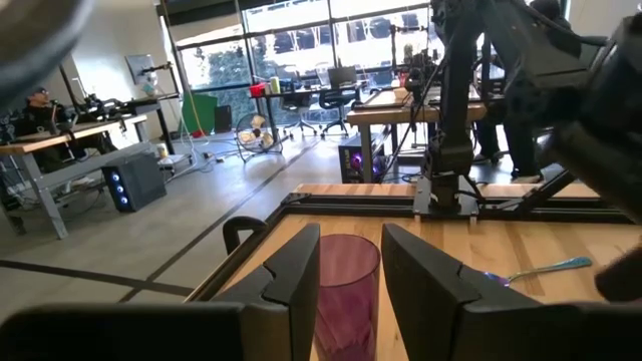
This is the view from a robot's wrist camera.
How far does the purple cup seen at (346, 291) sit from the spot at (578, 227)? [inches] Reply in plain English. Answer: From the spot at (578, 227) to the purple cup seen at (346, 291) it is 21.5in.
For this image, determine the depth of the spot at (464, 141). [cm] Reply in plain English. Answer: From the viewpoint of this photo, the spot at (464, 141) is 60.5cm away.
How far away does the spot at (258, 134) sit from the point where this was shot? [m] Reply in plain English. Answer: The distance from the camera to the spot at (258, 134) is 4.976m.
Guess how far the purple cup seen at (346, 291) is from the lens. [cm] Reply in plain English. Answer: The purple cup seen at (346, 291) has a depth from the camera of 28.7cm.
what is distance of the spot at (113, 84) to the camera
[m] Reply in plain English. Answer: The spot at (113, 84) appears at a camera distance of 4.279m.
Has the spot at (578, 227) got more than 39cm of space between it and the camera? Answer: Yes.
